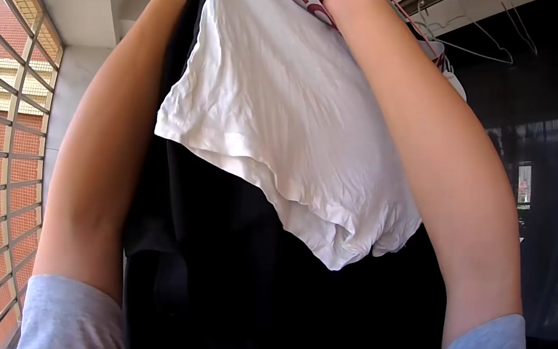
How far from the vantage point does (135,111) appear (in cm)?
17.8

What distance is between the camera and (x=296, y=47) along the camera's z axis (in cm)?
22.8

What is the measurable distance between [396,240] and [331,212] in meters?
0.105

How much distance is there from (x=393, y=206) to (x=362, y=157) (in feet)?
0.222

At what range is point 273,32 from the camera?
22.4 centimetres

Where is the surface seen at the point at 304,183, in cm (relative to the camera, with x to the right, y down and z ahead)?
(1.9, 0.7, 20.9)

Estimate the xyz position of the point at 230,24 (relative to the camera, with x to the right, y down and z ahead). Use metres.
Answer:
(-0.037, -0.118, 0.189)

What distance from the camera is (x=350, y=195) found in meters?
0.226

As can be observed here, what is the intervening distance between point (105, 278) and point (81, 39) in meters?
1.322

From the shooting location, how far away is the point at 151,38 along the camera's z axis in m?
0.189

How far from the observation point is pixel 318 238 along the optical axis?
21.8cm

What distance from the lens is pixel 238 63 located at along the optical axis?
0.598 ft

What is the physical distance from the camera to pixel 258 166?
0.177 m

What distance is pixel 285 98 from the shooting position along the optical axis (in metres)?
0.214

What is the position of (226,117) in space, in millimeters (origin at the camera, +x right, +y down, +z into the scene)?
(-34, -37, 171)
